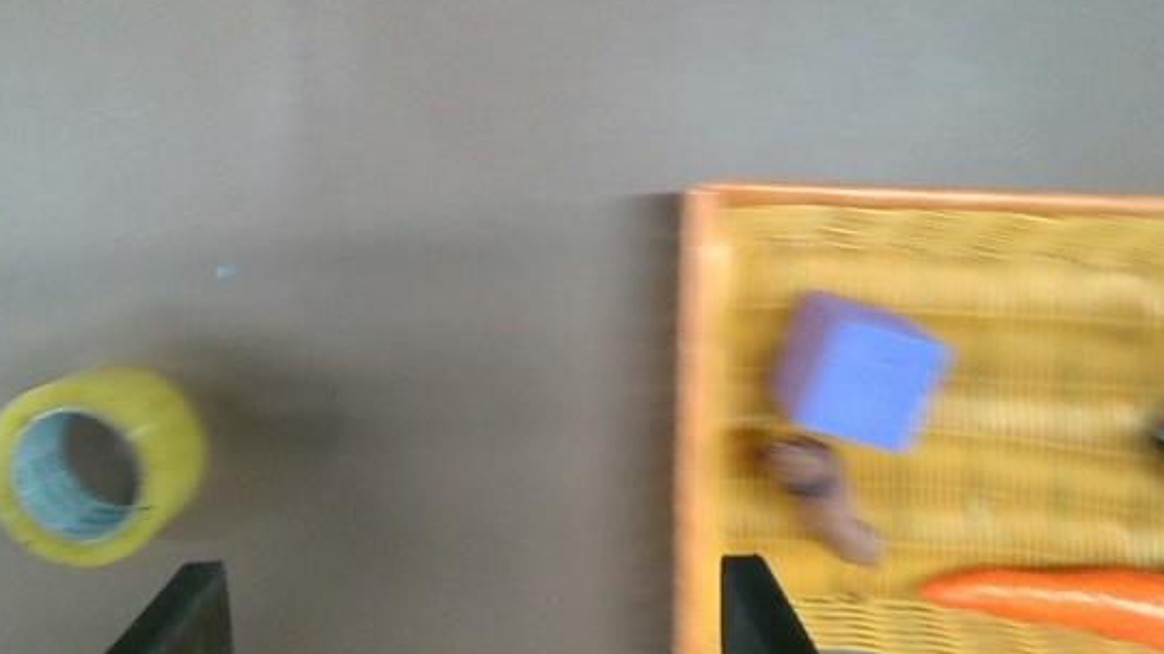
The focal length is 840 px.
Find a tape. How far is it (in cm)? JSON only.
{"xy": [93, 456], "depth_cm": 52.4}
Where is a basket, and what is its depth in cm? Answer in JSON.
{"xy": [1070, 301], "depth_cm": 47.2}
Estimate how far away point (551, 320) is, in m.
0.495
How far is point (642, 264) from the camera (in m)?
0.488
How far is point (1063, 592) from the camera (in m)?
0.472
